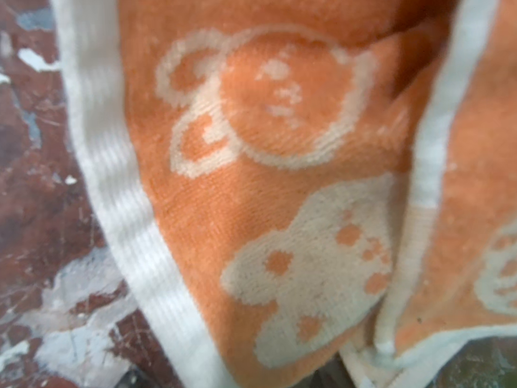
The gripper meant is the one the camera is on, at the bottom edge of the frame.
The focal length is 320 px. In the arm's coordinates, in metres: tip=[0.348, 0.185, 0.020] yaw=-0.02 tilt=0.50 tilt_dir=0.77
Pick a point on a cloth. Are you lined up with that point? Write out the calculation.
Cloth: at (356, 95)
Spot straight below the gripper: (216, 381)
Gap right in the picture ≈ 0.027 m
Gap up in the picture ≈ 0.075 m
Picture right, in the arm's axes = (cos(yaw), sin(yaw)) = (cos(-0.02), sin(-0.02)) = (1.000, -0.020)
Picture up, in the arm's axes = (-sin(yaw), cos(yaw)) = (0.020, 1.000)
Move = gap right × picture right + gap up × picture up = 0.027 × (1.000, -0.020) + 0.075 × (0.020, 1.000) = (0.029, 0.074) m
Goal = tip + move = (0.348, 0.185) + (0.029, 0.074) = (0.377, 0.259) m
Length of the move = √(0.029² + 0.074²) = 0.079 m
Lined up (within 0.02 m)? 0.079 ≥ 0.02, so no
